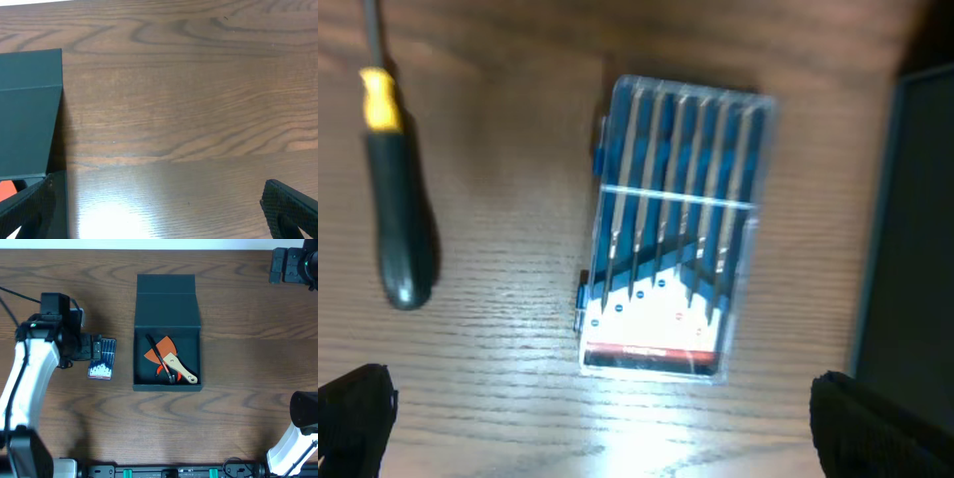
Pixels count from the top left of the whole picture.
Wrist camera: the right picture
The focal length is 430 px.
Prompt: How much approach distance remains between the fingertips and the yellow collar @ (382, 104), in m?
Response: 0.109

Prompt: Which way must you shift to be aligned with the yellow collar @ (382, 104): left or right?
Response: left

